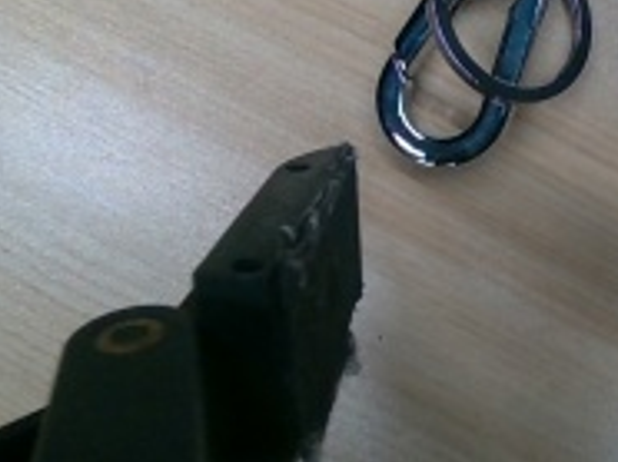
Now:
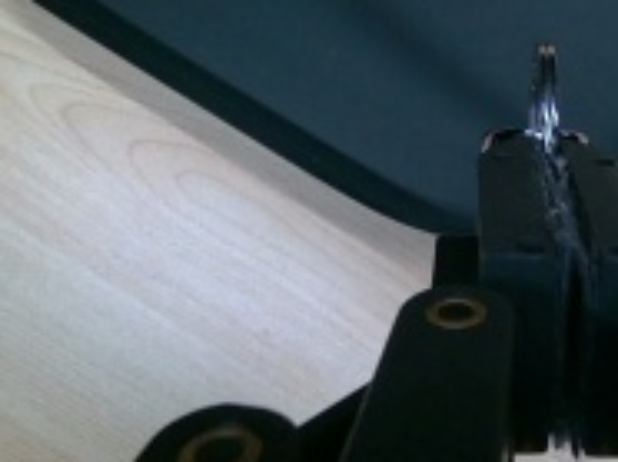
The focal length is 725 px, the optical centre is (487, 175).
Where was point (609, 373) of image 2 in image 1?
on the gripper
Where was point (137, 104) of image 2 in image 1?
out of view
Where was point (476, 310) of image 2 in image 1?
on the gripper
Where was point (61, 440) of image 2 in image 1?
out of view
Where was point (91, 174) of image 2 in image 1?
out of view
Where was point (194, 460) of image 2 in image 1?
on the gripper
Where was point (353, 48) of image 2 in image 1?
out of view
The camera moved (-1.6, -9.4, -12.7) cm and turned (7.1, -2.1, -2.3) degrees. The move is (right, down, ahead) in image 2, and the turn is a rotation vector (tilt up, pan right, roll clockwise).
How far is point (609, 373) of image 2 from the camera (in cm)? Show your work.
Same point in image 1: it moves with the camera, so can't triangulate
Estimated depth: about 8.2 cm
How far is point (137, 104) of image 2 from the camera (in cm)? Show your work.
Same point in image 1: out of view, so can't triangulate
Estimated depth: about 26.6 cm
